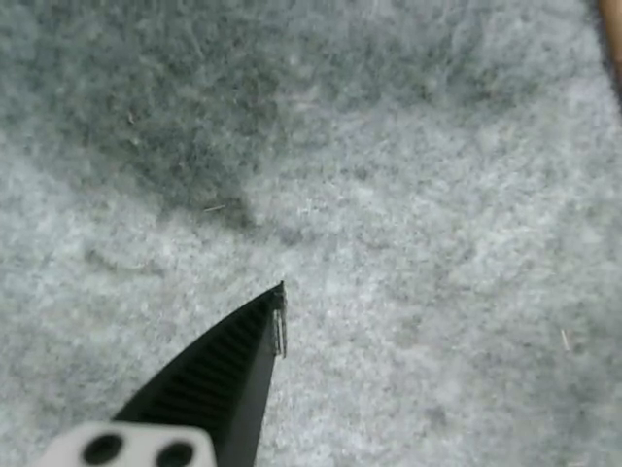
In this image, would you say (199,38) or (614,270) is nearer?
(199,38)

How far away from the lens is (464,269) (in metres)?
0.148

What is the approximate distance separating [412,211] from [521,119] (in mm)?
43

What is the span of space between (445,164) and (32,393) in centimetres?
16.2

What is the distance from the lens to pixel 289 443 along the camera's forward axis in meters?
0.166

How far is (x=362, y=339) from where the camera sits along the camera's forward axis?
154mm

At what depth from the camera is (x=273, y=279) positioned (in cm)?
14.7

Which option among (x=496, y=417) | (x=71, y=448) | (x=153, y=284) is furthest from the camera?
(x=496, y=417)

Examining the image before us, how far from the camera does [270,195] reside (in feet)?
0.455

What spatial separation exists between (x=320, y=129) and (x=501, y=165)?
0.191 feet

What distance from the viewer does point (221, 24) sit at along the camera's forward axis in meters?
0.125

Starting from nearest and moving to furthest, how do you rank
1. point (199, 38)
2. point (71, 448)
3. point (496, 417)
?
1. point (71, 448)
2. point (199, 38)
3. point (496, 417)

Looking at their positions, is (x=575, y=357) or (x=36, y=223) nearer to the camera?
(x=36, y=223)

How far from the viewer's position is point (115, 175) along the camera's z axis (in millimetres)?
135

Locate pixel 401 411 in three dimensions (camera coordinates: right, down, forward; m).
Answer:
(0.034, 0.067, 0.163)

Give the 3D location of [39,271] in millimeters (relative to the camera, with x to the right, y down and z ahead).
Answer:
(-88, 13, 142)

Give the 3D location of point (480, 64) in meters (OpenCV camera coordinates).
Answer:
(0.050, -0.049, 0.130)

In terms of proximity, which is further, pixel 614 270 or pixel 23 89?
pixel 614 270

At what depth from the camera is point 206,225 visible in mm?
140

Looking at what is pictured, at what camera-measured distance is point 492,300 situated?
15.2 centimetres

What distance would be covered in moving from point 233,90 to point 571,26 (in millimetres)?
101

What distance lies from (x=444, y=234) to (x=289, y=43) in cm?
7.7

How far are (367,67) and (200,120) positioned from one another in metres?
0.052
